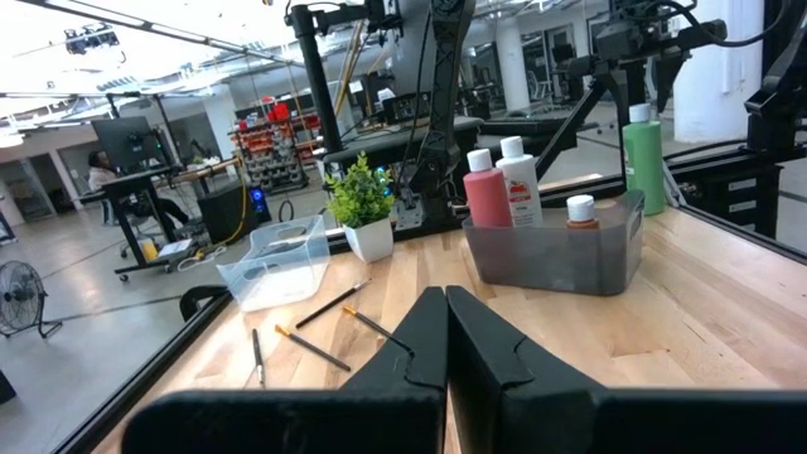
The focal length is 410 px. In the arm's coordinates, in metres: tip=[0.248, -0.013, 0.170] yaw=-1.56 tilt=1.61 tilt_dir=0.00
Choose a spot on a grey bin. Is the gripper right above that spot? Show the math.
Grey bin: at (542, 257)
Spot straight below the gripper: below the image
Gap right in the image ≈ 0.112 m
Gap up in the image ≈ 0.332 m
Image right, in the arm's axes = (cos(yaw), sin(yaw)) = (cos(-1.56), sin(-1.56)) = (0.011, -1.000)
Image up, in the arm's axes = (-sin(yaw), cos(yaw)) = (1.000, 0.011)
Move = gap right · image right + gap up · image up = 0.112 · (0.011, -1.000) + 0.332 · (1.000, 0.011) = (0.333, -0.108) m
Target = tip + move = (0.248, -0.013) + (0.333, -0.108) = (0.581, -0.121) m
Length of the move = √(0.333² + (-0.108)²) = 0.350 m
Lined up (within 0.02 m)? 0.350 ≥ 0.02, so no
